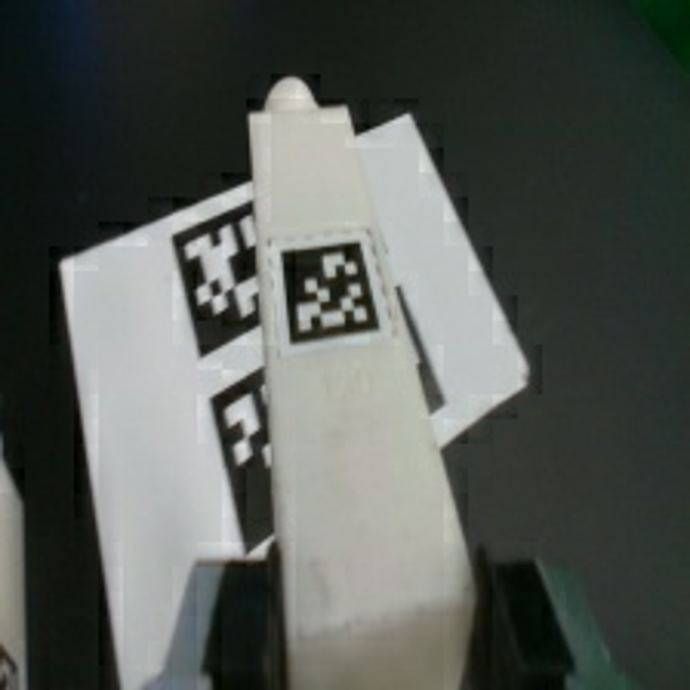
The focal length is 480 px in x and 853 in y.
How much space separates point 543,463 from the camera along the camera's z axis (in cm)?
24.8

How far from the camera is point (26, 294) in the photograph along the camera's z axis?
0.770 feet

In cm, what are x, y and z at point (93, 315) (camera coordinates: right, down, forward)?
(-12.4, -0.6, 23.6)

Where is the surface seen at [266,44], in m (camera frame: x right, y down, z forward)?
(-0.057, -0.112, 0.330)

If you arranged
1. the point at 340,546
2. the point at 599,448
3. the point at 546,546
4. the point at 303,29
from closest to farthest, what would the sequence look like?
the point at 340,546
the point at 546,546
the point at 599,448
the point at 303,29

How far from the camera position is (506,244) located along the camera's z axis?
29.9cm

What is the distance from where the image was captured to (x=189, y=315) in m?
0.244

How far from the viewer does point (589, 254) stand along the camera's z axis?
1.011 ft

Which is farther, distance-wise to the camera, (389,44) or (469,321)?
(389,44)

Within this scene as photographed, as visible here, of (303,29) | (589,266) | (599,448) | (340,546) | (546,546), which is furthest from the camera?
(303,29)

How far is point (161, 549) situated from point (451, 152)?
0.221 m

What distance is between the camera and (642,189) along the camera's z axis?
1.116ft

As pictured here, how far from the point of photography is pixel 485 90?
13.83 inches

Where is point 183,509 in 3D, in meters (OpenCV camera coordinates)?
(-0.072, 0.041, 0.210)

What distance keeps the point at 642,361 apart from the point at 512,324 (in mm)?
78

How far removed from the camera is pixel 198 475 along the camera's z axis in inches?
8.52

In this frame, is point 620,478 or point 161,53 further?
point 161,53

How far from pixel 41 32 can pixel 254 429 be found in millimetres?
208

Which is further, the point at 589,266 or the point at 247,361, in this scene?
the point at 589,266

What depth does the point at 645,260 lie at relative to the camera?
0.314 meters

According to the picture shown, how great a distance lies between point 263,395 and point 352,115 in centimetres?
13.6

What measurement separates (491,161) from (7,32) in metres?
0.307

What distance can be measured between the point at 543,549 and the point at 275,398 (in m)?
0.177
